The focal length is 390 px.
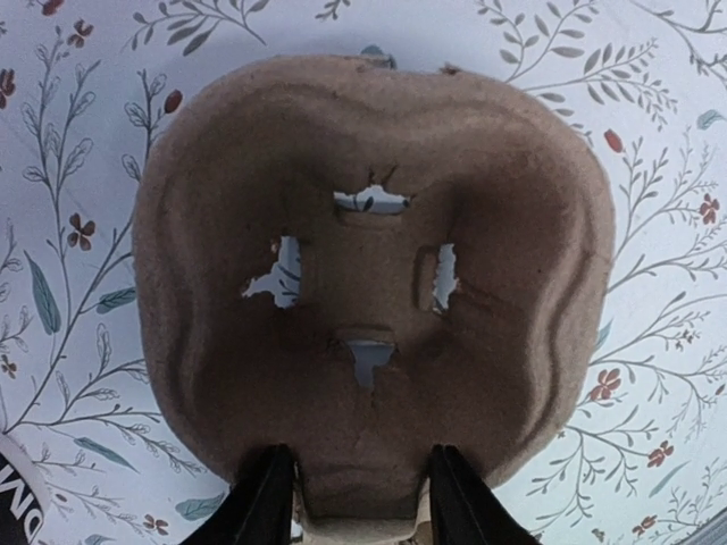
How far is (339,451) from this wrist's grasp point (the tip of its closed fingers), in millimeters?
9

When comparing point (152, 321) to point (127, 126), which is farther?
point (127, 126)

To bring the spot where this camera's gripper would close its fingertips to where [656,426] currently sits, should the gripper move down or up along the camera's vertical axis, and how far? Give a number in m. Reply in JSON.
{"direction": "down", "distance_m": 0.024}

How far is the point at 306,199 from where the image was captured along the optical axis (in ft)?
0.356

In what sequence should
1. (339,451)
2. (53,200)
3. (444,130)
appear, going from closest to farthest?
(444,130) < (339,451) < (53,200)

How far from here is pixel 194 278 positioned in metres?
0.075

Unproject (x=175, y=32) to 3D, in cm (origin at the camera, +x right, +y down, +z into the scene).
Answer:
(-6.1, -7.8, 10.2)

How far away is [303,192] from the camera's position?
107 millimetres

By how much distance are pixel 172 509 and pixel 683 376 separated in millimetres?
243

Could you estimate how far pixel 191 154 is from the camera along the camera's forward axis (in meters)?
0.069

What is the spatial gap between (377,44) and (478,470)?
0.408 ft

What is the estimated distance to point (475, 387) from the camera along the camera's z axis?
10.1 centimetres

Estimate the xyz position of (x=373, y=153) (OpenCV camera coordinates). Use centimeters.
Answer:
(0.3, -2.4, 7.9)

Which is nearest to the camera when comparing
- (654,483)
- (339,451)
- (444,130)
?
(444,130)

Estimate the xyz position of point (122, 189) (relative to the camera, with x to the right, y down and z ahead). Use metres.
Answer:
(-0.080, -0.026, 0.112)

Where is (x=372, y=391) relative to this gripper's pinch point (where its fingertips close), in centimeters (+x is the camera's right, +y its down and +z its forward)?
(0.3, -1.5, 1.8)

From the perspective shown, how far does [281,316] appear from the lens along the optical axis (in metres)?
0.115

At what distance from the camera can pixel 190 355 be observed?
0.252 ft

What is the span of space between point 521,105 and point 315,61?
0.133 feet

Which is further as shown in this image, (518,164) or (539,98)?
(539,98)

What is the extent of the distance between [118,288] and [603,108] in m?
0.182

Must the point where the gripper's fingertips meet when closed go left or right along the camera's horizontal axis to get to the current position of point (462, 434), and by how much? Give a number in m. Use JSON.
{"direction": "right", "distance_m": 0.027}

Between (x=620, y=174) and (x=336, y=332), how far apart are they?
11.4 cm

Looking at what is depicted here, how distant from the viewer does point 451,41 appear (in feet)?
0.345

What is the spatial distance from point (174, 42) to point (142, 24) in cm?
1.7

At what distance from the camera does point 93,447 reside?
0.132 meters
